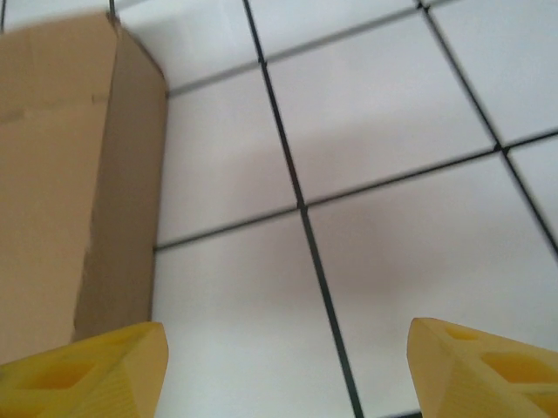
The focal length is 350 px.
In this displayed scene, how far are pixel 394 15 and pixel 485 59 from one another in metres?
0.059

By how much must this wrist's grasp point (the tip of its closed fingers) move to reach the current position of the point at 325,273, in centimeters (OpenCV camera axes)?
(2.0, -0.6, 7.0)

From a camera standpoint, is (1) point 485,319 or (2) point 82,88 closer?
(1) point 485,319

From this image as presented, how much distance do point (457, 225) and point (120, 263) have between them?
157mm

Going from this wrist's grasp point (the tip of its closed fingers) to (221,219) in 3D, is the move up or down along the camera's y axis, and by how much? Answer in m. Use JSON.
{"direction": "up", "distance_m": 0.031}

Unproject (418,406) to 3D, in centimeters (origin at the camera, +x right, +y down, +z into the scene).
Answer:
(5.7, 7.8, 13.8)

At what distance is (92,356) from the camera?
0.236ft

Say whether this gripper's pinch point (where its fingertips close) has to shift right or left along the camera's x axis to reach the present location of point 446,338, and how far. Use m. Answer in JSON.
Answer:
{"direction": "right", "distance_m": 0.036}

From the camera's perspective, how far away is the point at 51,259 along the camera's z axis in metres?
0.198

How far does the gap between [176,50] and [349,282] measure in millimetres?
191

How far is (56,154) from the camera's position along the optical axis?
225 millimetres

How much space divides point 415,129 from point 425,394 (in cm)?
13.3

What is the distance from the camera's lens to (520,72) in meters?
0.176

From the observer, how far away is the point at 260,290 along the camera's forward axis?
6.57 inches

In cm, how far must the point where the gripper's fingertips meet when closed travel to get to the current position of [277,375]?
7.1

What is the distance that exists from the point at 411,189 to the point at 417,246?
0.094 feet

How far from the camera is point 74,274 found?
0.629 ft

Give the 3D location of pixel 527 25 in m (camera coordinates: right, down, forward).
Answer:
(0.134, -0.101, 0.184)

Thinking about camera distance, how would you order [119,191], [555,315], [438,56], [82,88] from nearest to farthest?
[555,315], [119,191], [438,56], [82,88]

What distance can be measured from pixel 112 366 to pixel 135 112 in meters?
0.154

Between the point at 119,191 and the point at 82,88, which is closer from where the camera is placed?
the point at 119,191

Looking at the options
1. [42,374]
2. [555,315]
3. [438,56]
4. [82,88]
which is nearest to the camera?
[42,374]

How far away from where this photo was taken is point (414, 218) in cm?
16.3

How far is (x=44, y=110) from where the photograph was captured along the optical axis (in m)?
0.240

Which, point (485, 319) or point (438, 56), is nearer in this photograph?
point (485, 319)

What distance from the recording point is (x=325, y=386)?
0.147 m

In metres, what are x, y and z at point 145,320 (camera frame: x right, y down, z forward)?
(-0.066, 0.054, 0.170)
